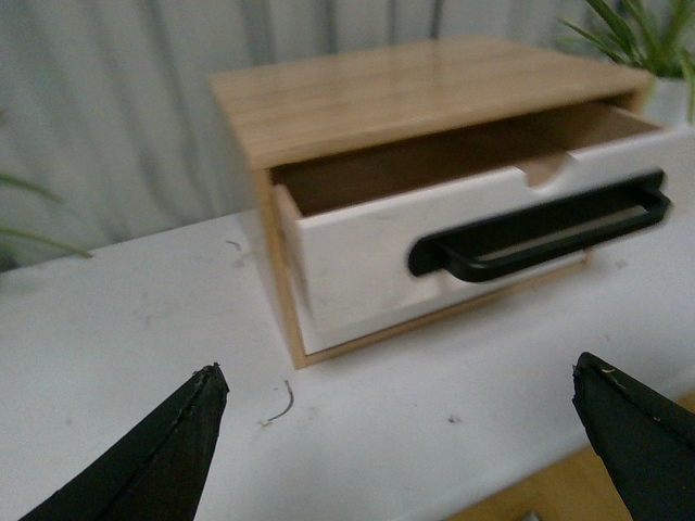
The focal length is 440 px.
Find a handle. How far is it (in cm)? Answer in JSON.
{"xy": [497, 246], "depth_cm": 26.5}
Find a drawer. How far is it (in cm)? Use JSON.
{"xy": [355, 211], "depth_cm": 22.7}
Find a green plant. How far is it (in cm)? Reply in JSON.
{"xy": [631, 37], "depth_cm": 67.6}
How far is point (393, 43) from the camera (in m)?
0.561
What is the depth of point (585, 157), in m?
0.267
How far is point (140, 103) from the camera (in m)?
0.501
